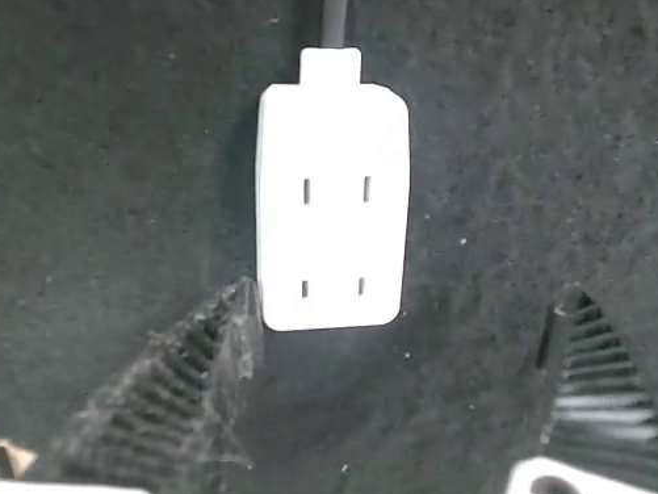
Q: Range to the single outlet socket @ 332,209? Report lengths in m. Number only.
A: 0.122
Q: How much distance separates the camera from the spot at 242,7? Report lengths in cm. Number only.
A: 11.5
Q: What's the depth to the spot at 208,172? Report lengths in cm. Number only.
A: 12.5
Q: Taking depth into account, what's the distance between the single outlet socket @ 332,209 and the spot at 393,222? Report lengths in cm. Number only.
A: 1.3
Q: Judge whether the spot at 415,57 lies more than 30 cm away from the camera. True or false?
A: False.
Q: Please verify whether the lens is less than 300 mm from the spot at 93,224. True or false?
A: True.
